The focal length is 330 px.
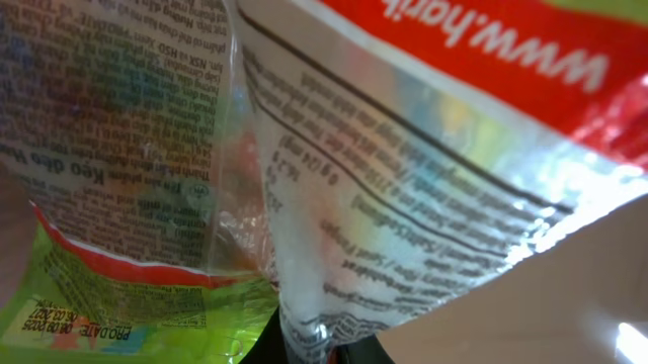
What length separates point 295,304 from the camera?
0.228 feet

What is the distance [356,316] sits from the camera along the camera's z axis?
0.225ft

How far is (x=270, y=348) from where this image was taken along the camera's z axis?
2.36 inches

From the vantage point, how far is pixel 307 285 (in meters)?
0.07

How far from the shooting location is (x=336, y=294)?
6.8 cm

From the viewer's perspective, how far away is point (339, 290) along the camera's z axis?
2.64 inches
